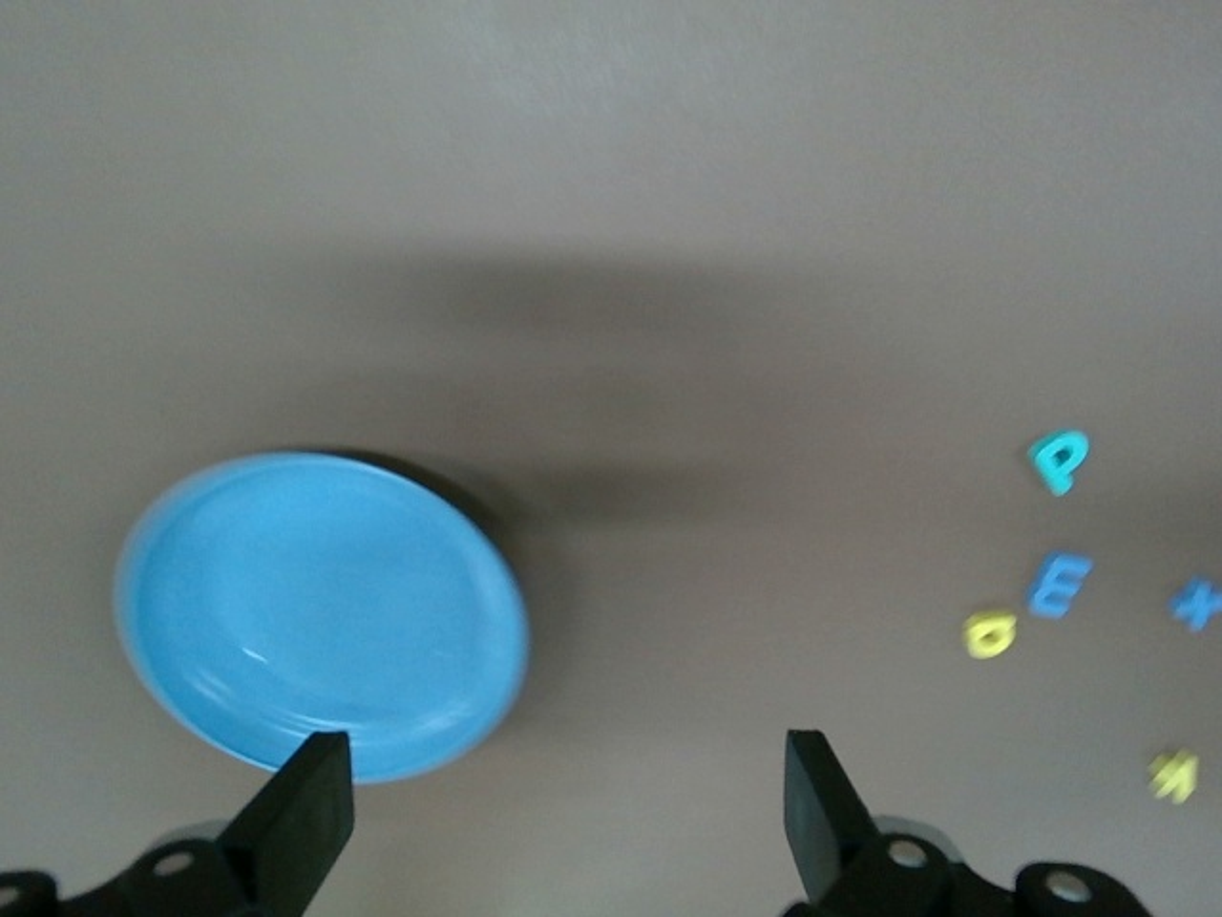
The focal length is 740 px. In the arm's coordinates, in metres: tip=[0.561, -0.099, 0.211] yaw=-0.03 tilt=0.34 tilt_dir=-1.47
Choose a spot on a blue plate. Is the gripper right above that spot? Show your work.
Blue plate: at (302, 593)
Where the gripper would land: (574, 409)
Gap right in the picture ~ -0.147 m
Gap up in the picture ~ -0.095 m
Picture right, in the arm's axes = (cos(yaw), sin(yaw)) = (cos(-0.03), sin(-0.03)) = (1.000, -0.030)
Picture up, in the arm's axes = (-sin(yaw), cos(yaw)) = (0.030, 1.000)
Move = gap right * picture right + gap up * picture up = -0.147 * (1.000, -0.030) + (-0.095) * (0.030, 1.000) = (-0.150, -0.091) m
New position = tip + move = (0.561, -0.099) + (-0.150, -0.091) = (0.411, -0.190) m
Distance to move = sqrt((-0.150)**2 + (-0.091)**2) = 0.175 m
Lined up (within 0.02 m)? 0.175 >= 0.02, so no
